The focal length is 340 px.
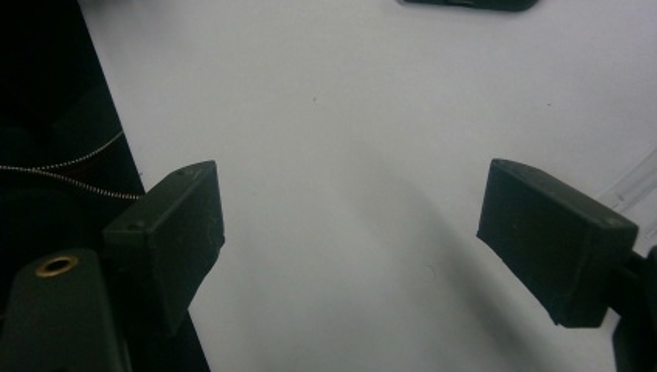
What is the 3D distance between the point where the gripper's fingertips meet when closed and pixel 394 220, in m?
0.040

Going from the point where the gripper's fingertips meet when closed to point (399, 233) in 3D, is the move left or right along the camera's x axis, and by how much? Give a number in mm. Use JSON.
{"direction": "right", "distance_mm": 21}

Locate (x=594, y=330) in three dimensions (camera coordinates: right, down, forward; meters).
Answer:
(0.087, 0.047, 0.109)

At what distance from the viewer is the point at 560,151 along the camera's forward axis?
0.134 metres

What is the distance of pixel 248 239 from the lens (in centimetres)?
16.6

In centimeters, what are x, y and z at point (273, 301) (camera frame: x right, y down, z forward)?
(-2.4, 5.1, 14.9)

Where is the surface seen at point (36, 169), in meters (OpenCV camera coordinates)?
(-0.209, -0.011, 0.240)

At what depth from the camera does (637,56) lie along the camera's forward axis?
5.47 inches

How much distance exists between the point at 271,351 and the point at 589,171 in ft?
0.476

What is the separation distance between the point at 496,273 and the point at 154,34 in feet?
0.964

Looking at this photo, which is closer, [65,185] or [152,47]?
[65,185]

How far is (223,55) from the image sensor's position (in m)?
0.230

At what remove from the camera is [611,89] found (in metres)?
0.137

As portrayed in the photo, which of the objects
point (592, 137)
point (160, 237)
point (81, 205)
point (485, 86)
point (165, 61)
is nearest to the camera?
point (160, 237)

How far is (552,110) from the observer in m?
0.141

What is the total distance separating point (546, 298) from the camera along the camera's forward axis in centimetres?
7.7

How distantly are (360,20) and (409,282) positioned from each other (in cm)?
15.2

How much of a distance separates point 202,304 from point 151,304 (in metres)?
0.100

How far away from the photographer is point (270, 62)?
211 mm

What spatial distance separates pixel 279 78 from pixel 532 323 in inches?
6.83

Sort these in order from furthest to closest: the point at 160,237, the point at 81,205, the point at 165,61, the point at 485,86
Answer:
the point at 165,61, the point at 81,205, the point at 485,86, the point at 160,237

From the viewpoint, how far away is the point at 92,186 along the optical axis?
231mm

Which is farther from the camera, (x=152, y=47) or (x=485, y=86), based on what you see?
(x=152, y=47)

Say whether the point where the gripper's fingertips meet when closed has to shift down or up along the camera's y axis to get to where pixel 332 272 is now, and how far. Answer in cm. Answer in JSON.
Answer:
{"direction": "down", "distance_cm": 3.1}

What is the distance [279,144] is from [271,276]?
7.0 cm

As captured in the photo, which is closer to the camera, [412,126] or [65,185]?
[412,126]

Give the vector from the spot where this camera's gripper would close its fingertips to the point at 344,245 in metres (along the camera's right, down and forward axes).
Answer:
(-0.001, 0.020, 0.036)
